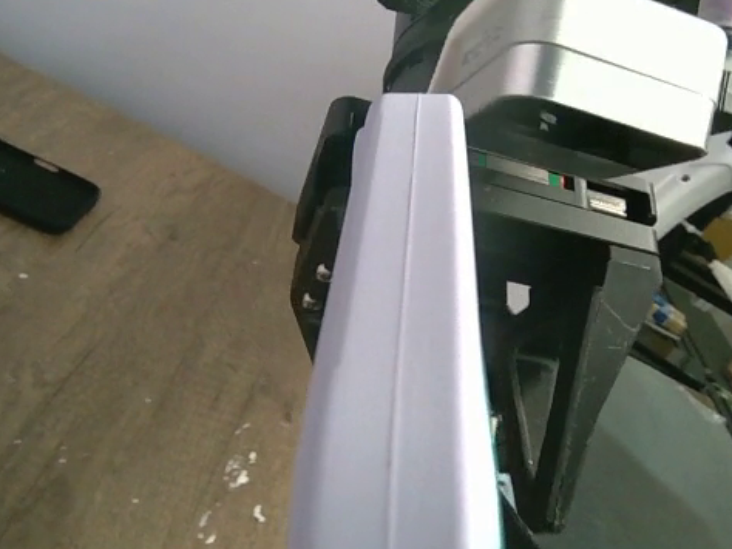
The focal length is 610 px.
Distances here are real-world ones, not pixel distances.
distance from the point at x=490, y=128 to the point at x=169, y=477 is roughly 35.1 cm
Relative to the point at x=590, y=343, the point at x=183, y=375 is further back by 30.6 cm.
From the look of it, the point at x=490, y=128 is 12.6 cm from the camera.
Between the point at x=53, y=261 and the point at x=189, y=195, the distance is 17.9 cm.
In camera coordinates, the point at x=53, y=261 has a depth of 49.0 cm.
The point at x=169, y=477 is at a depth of 39.7 cm.
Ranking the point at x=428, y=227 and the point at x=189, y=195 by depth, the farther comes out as the point at x=189, y=195.
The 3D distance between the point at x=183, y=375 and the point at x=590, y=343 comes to 36.9 cm.
